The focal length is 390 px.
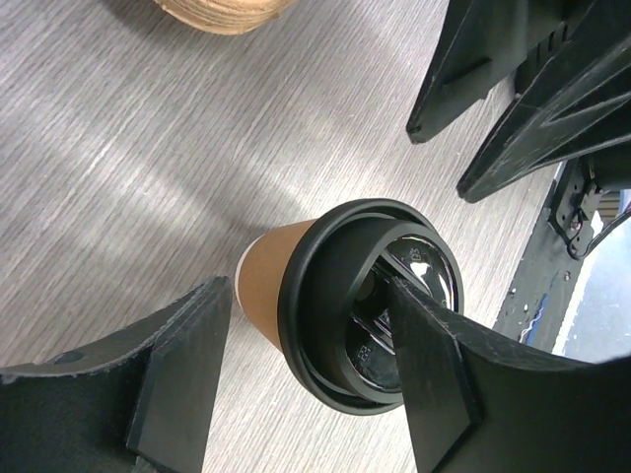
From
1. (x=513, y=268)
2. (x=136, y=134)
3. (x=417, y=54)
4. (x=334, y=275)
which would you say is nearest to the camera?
(x=334, y=275)

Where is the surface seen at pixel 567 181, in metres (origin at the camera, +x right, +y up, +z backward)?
(0.265, 0.060, -0.405)

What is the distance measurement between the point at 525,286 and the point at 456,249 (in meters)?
0.112

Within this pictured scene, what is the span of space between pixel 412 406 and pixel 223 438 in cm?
15.2

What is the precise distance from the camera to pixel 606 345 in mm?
489

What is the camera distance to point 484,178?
0.138 m

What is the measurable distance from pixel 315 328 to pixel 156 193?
0.385 feet

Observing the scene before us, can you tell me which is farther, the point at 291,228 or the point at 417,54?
the point at 417,54

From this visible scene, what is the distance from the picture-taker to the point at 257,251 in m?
0.199

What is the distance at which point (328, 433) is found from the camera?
262mm

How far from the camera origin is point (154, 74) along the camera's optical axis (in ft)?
0.639

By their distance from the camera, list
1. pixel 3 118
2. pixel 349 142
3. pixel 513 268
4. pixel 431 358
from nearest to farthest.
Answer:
pixel 431 358, pixel 3 118, pixel 349 142, pixel 513 268

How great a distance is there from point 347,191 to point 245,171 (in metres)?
0.074

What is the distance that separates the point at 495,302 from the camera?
358mm

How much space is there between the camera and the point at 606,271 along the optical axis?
0.480 meters

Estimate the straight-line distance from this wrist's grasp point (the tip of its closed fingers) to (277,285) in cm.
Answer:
1.3

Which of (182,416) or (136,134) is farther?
(136,134)

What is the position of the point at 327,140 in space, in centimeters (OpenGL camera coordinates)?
(0.7, 6.4, -25.3)

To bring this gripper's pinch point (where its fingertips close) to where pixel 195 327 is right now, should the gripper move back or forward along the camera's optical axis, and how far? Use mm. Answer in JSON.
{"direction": "back", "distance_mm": 44}

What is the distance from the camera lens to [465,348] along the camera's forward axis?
0.080 metres

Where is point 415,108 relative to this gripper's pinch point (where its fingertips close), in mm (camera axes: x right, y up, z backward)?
(45, 72, -11)

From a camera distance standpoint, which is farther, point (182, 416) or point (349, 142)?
point (349, 142)

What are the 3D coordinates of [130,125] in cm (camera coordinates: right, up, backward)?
(-9.2, 5.6, -19.0)

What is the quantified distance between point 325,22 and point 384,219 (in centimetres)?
16.6

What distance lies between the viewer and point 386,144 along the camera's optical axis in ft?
0.917

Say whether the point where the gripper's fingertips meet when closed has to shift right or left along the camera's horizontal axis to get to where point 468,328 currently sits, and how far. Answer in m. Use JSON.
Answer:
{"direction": "right", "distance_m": 0.040}

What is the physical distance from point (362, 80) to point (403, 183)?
0.261 feet
